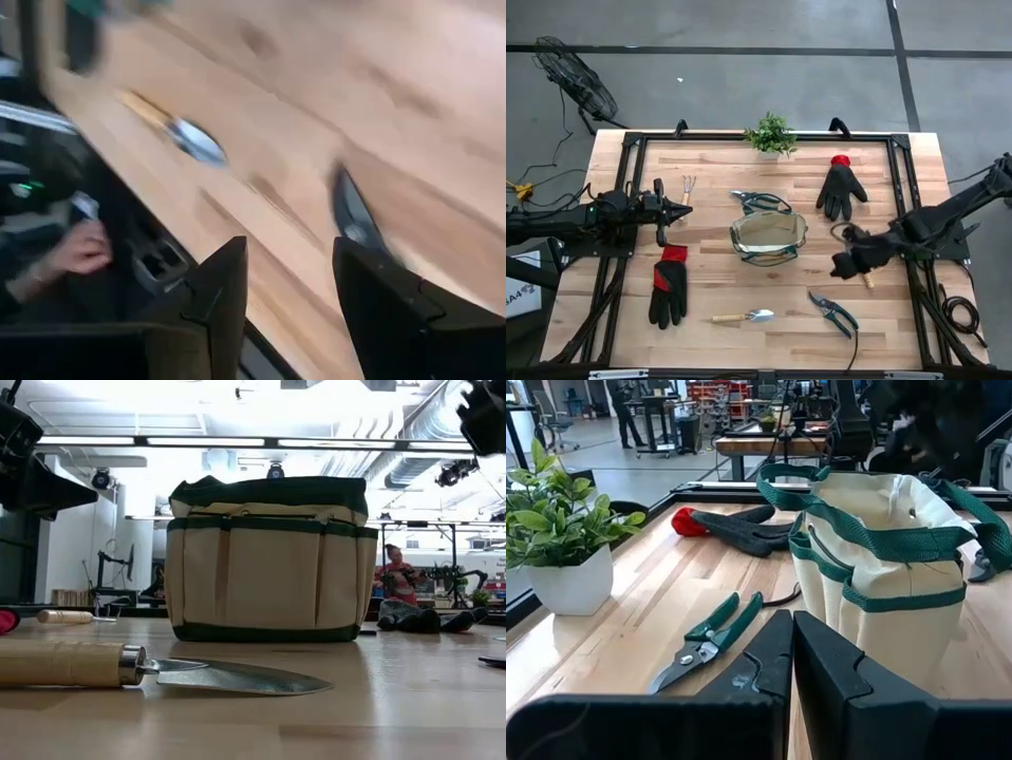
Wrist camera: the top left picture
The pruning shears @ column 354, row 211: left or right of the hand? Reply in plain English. The pruning shears @ column 354, row 211 lies to the gripper's right.
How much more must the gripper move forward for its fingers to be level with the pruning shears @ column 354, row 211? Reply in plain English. The fingertips would come level with the pruning shears @ column 354, row 211 after a forward move of 13 centimeters.
